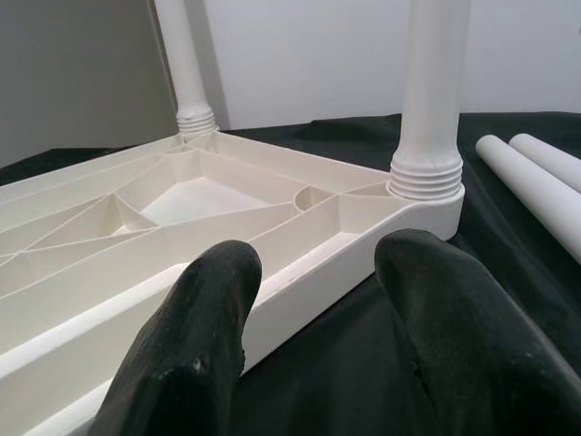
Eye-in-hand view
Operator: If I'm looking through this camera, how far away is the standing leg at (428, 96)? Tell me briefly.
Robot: Looks like 9.1 inches.
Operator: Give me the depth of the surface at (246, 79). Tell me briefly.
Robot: 20.7 inches, roughly.
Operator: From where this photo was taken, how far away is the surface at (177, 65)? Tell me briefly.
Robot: Roughly 20.5 inches from the viewpoint.
